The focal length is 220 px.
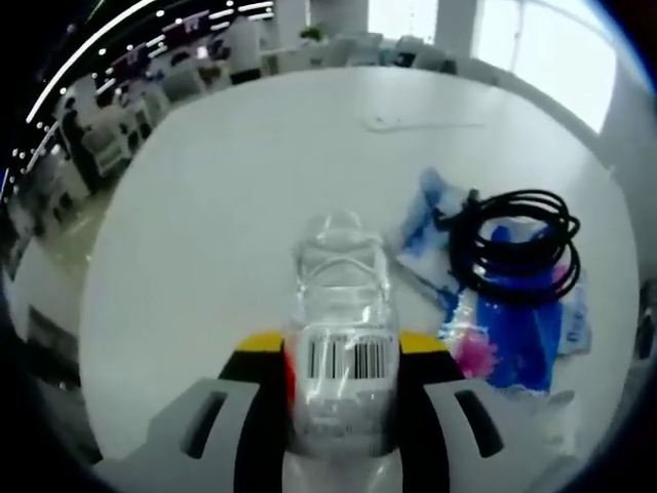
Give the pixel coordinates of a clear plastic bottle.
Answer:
(341,338)

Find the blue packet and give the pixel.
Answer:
(518, 330)

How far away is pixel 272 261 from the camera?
0.162 metres

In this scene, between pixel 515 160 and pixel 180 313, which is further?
pixel 515 160

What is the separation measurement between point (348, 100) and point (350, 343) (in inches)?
17.43

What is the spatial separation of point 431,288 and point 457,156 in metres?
0.219

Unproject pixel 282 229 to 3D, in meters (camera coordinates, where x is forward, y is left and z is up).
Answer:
(0.180, 0.046, 0.010)

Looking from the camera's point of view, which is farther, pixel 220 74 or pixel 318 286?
pixel 220 74

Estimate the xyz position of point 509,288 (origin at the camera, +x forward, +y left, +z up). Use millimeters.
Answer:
(100, -105, -28)

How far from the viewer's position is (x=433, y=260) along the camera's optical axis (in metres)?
0.143

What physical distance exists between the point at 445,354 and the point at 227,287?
149 millimetres

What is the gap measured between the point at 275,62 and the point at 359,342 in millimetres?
3041

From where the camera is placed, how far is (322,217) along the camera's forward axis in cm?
18.8

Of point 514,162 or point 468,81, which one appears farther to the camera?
point 468,81

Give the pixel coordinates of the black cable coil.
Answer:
[517,247]

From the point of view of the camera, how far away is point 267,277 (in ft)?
0.503

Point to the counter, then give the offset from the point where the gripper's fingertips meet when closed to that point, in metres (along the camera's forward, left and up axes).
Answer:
[226,205], offset (0.074, 0.110, 0.086)

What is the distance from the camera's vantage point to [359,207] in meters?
0.194

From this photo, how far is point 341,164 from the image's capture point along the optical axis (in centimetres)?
23.3

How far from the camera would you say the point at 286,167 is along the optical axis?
0.232m

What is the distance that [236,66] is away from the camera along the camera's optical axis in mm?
1531
